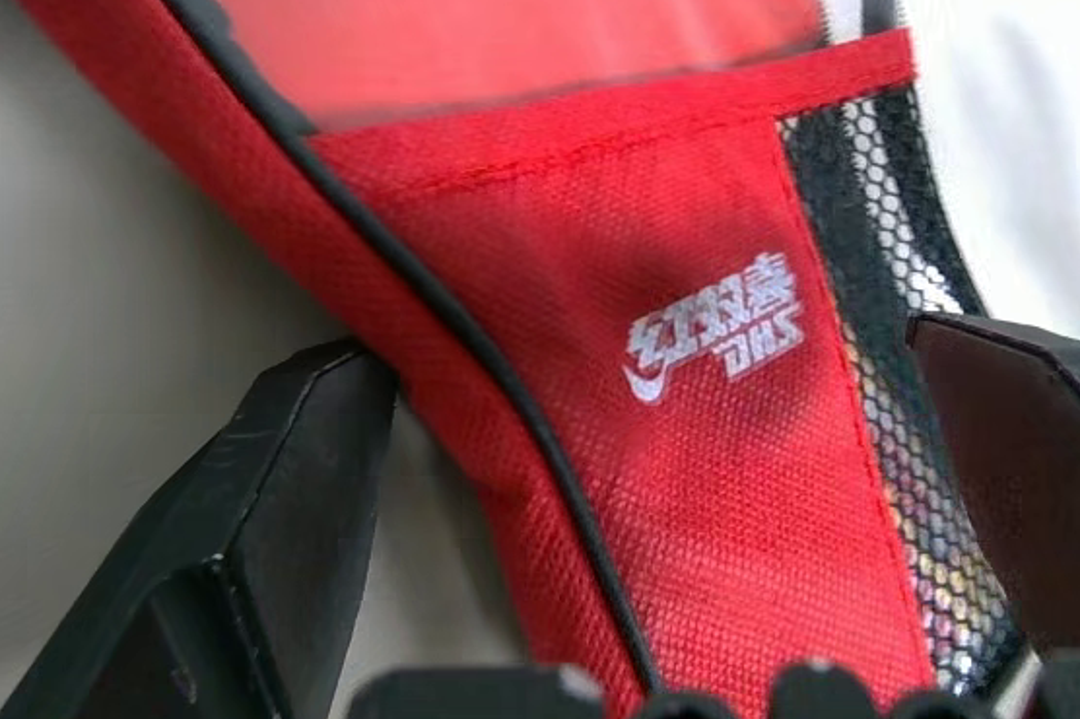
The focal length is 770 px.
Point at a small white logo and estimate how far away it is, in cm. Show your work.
Position in the image: (739, 321)
Endpoints: (693, 294), (737, 376)
Apparent size = sqrt((737 - 693)^2 + (376 - 294)^2) = 93 px
Actual size: about 1.4 cm
Distance from the camera = focal length * actual size / apparent size = 770 * 1.4 / 93 = 11.6 cm
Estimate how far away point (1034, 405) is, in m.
0.08
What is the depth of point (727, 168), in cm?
12.2
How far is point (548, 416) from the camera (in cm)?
9.2
